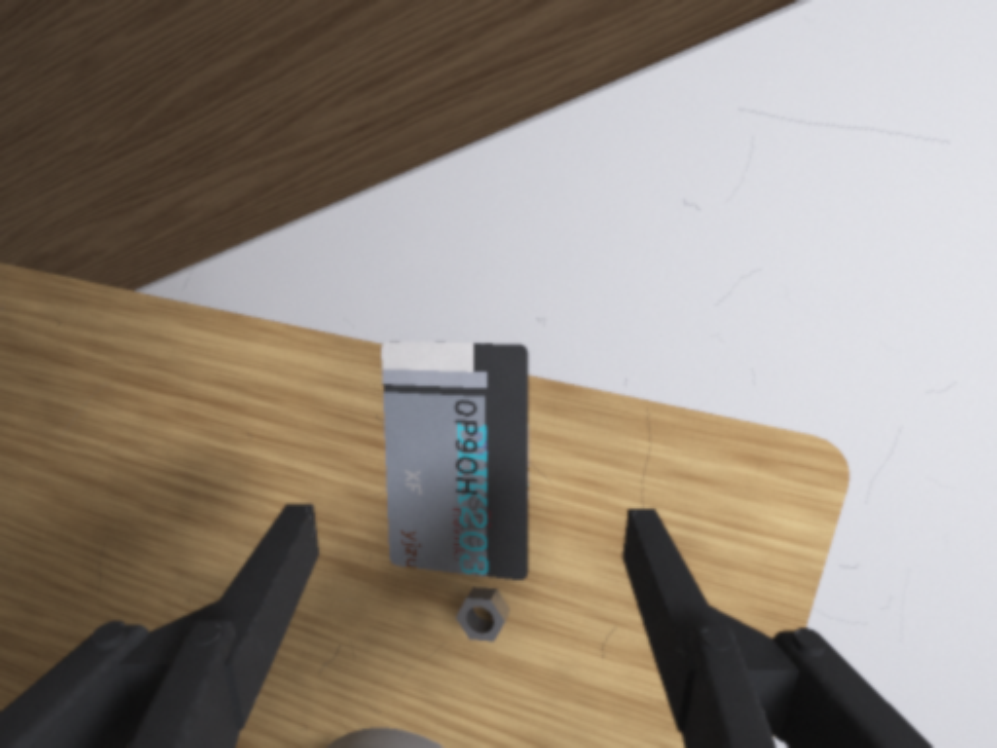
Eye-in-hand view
Left/right offset of the spot at pixel column 694, row 503 with respect to the end effector in cm?
Right: 7.1 cm
For the fingers to point straight at the spot at pixel column 996, row 240, how much horizontal and vertical travel is needed in cm?
Right: 14.4 cm, then up: 5.8 cm
How far must the arm move sideways so the gripper is aligned with the card located at column 458, row 456 in cm?
Left: 0.8 cm
How far is the card located at column 458, row 456 beyond where the jaws currently end, along the gripper axis in cm?
7.3 cm
How far apart are the fingertips and the nut located at column 476, row 622 in cm?
9.8 cm
